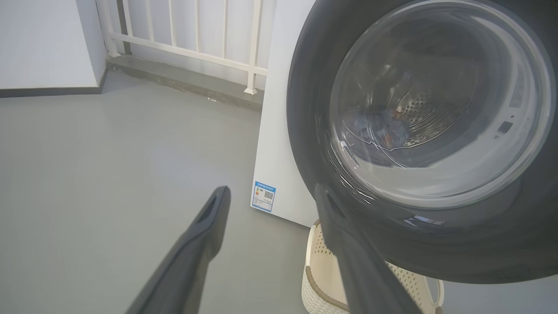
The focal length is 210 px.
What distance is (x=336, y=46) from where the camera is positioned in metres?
0.40

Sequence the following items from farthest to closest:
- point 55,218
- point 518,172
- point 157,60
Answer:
point 157,60 > point 55,218 > point 518,172

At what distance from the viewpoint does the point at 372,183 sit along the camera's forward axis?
0.54m

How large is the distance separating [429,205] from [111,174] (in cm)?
100.4

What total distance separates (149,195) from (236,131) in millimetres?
555

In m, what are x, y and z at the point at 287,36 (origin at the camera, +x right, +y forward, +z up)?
(0.017, 0.435, 0.237)

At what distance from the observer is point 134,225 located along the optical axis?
0.61 metres

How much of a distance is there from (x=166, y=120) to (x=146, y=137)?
16.9 centimetres

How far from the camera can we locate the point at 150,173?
2.587ft

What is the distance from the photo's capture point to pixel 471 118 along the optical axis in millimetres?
416

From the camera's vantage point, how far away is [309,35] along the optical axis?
0.39 meters

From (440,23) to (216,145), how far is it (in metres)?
0.89

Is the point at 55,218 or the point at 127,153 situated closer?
the point at 55,218

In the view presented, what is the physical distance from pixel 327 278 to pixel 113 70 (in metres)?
1.86

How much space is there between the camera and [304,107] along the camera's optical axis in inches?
18.25

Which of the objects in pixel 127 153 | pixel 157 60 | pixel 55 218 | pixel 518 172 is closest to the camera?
pixel 518 172

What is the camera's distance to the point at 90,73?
113.9 centimetres

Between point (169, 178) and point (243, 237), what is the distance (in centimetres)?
37.3

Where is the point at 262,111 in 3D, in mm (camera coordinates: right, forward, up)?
(-41, 530, 100)

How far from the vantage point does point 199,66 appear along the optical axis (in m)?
1.39

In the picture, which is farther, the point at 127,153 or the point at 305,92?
the point at 127,153

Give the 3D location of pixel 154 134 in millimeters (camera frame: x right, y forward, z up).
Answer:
(-591, 1005, 82)

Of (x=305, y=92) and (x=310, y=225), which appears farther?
(x=310, y=225)
